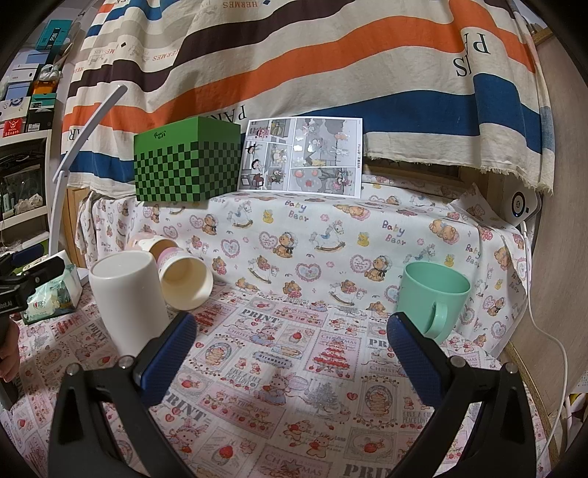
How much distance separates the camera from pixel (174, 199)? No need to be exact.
13 in.

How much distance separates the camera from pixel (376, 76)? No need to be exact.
10 in.

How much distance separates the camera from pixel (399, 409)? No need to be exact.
6 in.

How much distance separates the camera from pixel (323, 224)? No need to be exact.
11 in.

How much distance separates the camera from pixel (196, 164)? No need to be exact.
12 in.

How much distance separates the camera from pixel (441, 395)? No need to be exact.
2 in.

